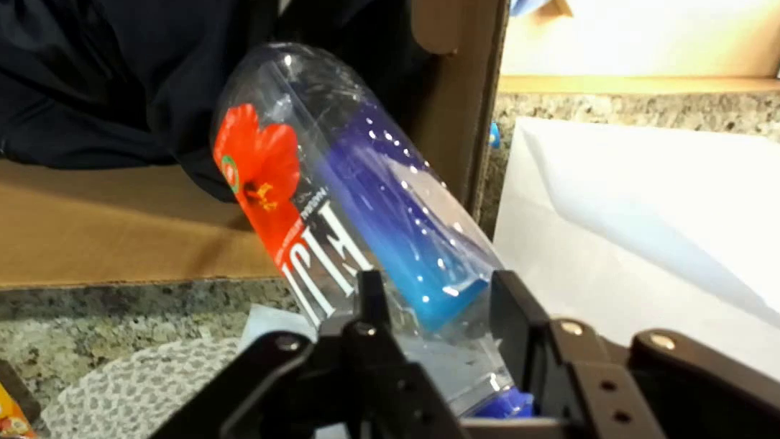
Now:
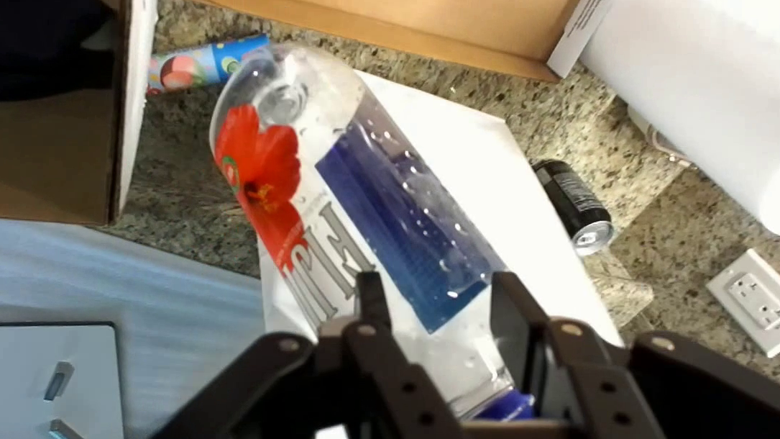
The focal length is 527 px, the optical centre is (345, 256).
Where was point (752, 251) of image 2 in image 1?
out of view
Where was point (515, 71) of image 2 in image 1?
[744, 88]
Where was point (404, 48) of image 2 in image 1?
[626, 93]
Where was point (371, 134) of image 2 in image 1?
moved
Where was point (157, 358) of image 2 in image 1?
out of view
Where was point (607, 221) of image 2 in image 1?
out of view
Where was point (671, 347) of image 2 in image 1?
on the gripper
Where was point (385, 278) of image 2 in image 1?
moved
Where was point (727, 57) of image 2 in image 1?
out of view
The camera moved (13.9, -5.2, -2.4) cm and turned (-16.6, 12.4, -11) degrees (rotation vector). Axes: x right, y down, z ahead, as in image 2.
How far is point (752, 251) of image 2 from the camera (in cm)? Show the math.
Match in image 1: out of view, so can't triangulate
Depth by eye ≈ 68.2 cm
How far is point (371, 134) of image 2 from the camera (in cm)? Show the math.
Match in image 1: it moved, so can't triangulate
Depth by eye ≈ 18.7 cm
